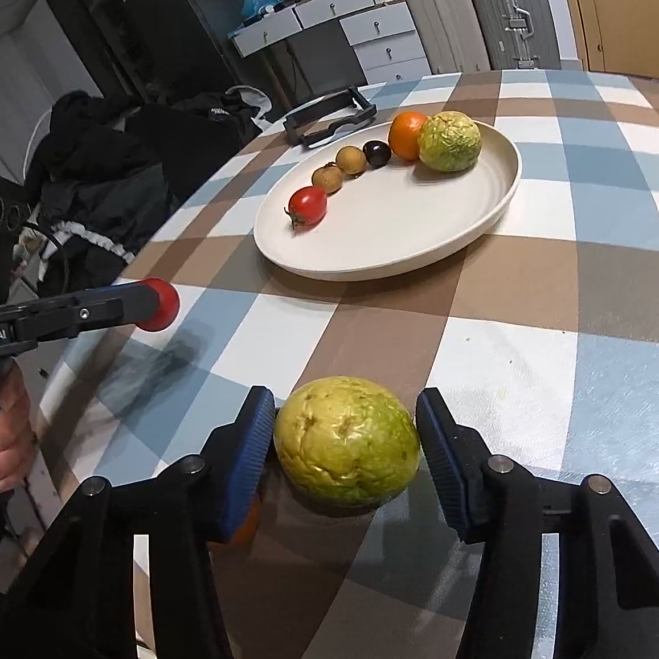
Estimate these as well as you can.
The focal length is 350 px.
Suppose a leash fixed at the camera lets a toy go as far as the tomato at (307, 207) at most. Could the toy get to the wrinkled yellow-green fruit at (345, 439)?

yes

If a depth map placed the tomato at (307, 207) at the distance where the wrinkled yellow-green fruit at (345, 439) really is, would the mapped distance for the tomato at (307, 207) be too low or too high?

too low

